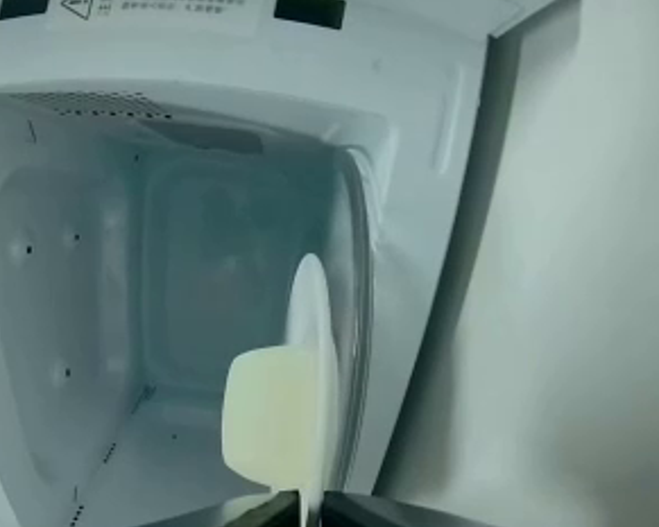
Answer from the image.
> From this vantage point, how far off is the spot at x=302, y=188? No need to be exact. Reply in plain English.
The spot at x=302, y=188 has a depth from the camera of 36 cm.
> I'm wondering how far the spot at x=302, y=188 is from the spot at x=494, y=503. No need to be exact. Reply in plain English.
Measured point to point, the spot at x=494, y=503 and the spot at x=302, y=188 are 32 cm apart.
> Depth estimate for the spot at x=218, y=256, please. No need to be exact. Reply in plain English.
Along the camera's viewing axis, the spot at x=218, y=256 is 36 cm out.
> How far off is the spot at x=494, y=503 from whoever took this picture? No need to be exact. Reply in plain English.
The estimated depth of the spot at x=494, y=503 from the camera is 10 cm.
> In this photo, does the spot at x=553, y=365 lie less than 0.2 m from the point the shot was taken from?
Yes
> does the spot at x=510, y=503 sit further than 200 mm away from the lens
No
